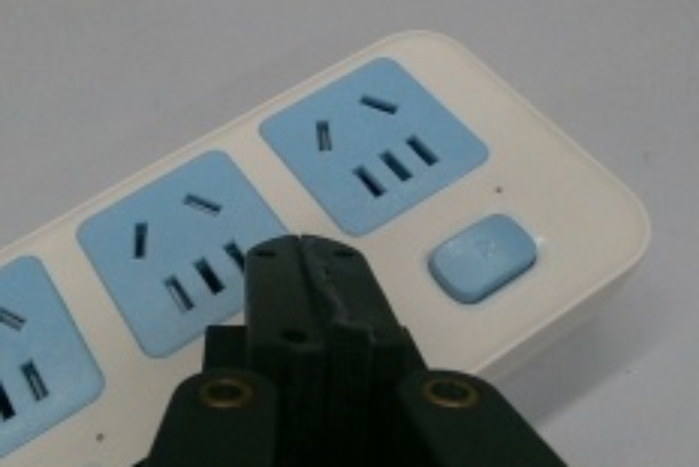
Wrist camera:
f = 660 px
<question>To wedge a folded napkin into the gap between the blue button at <486, 254> and the power strip at <7, 381>, which side of the blue button at <486, 254> should it go against, from the camera's view: right or left?</question>
<answer>Left</answer>
<question>To slide the blue button at <486, 254> toward the power strip at <7, 381>, which way should I push it, right or left, from the camera's view?</question>
<answer>Left</answer>
<question>If the items were listed from top to bottom as they appear in the image, would the blue button at <486, 254> come after the power strip at <7, 381>?</question>
<answer>No</answer>
